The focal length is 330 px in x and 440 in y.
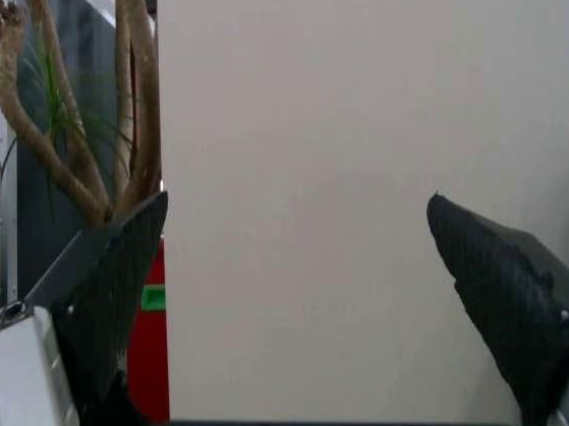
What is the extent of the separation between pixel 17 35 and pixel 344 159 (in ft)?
2.708

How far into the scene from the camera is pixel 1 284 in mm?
883

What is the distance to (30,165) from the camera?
97.7 cm

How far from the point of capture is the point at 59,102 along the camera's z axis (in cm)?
81.6

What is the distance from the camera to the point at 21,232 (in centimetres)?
94.5

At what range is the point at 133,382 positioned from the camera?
2.164ft

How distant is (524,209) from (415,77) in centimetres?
18.8

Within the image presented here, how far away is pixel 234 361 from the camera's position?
1.603ft

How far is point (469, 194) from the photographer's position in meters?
0.446

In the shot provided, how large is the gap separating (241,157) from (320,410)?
0.294m

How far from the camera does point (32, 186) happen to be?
98.2cm

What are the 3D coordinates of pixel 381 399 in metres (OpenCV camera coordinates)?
(0.131, 0.188, 0.453)

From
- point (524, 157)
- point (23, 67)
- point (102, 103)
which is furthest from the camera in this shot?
point (102, 103)

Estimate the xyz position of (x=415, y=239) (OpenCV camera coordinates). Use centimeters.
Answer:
(17.8, 2.7, 45.5)

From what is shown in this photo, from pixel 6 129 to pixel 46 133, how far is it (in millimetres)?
200

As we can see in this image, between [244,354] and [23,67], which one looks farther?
[23,67]

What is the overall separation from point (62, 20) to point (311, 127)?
3.634 feet

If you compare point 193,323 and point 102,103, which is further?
point 102,103

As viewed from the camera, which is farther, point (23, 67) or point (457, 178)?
point (23, 67)

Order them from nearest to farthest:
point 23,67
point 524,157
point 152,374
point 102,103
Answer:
point 524,157
point 152,374
point 23,67
point 102,103

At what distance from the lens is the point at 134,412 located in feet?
2.126

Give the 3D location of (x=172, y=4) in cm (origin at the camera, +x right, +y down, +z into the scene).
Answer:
(-18.1, -25.4, 52.3)

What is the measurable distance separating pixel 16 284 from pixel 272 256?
0.881m
